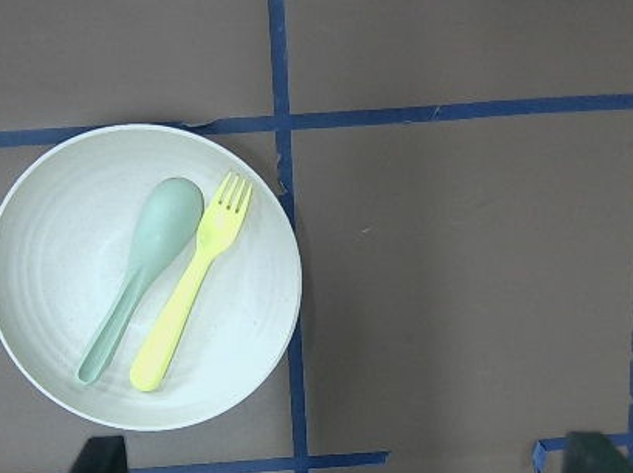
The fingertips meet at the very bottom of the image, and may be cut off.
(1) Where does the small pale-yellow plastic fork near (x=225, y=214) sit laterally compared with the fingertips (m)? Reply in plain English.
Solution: It comes to 0.061 metres to the left.
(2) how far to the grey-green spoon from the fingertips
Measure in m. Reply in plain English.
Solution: approx 0.327 metres
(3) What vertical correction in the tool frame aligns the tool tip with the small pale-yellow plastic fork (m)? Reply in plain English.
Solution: Just 0.015 metres up.
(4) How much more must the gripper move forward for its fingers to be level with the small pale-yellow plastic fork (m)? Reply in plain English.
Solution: About 0.317 metres.
